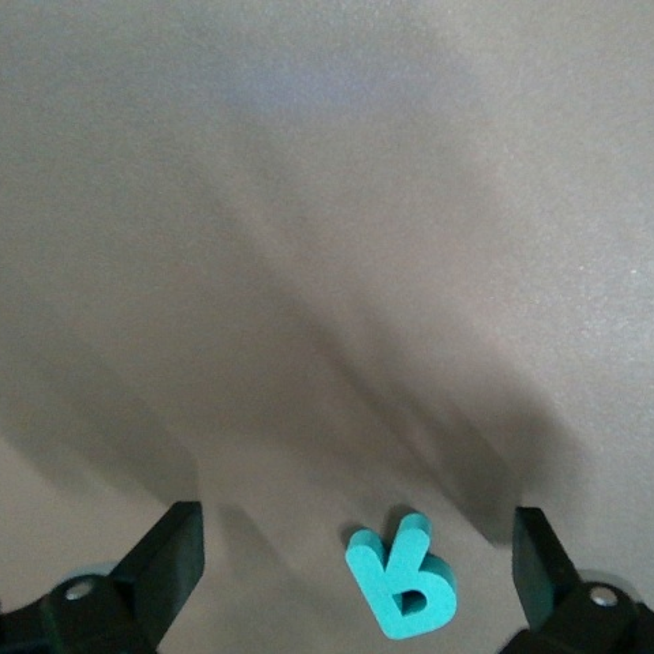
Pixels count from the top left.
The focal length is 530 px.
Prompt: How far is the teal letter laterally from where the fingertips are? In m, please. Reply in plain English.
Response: 0.015m right, roughly.

